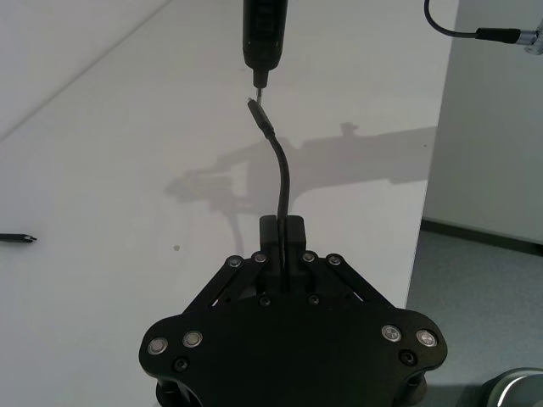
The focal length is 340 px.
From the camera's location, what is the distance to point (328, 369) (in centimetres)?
8.8

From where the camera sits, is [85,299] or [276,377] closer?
[276,377]

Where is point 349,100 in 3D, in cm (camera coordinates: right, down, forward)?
(8.4, -11.1, 35.5)

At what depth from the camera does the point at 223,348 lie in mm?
93

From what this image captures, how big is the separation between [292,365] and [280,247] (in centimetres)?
6.7

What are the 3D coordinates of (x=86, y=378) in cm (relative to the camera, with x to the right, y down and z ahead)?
(-12.9, 12.1, 23.0)

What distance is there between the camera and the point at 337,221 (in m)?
0.262

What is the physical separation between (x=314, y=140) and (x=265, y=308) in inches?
9.54

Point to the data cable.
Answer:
(283, 174)

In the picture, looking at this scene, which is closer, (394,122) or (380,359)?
(380,359)

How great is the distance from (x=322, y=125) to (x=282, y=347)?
10.87 inches

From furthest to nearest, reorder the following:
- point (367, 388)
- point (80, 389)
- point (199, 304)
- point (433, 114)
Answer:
point (433, 114) > point (80, 389) > point (199, 304) > point (367, 388)

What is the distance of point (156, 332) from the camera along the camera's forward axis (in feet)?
0.324

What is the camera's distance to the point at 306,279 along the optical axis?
0.141m

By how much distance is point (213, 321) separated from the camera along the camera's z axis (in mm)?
102

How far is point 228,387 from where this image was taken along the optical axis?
84 mm

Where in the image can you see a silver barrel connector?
[527, 38]

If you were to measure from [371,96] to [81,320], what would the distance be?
0.341 meters

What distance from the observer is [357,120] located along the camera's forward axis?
333 millimetres
